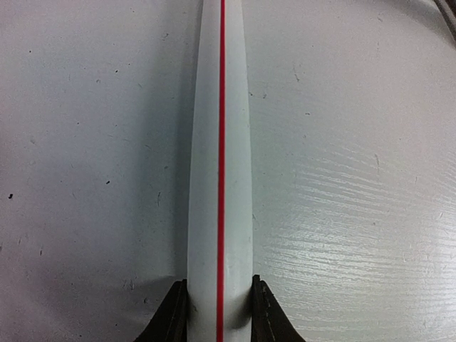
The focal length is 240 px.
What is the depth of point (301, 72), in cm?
13.2
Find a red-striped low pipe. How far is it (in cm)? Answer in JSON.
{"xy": [221, 272], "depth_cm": 8.7}
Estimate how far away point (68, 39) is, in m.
0.14
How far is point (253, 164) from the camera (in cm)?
11.4
